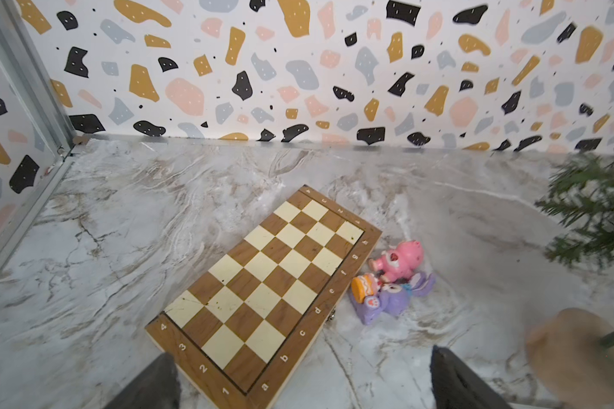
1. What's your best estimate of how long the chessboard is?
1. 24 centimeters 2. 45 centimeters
1
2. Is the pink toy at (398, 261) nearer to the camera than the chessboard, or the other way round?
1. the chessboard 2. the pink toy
1
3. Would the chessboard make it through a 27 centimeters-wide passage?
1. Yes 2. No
1
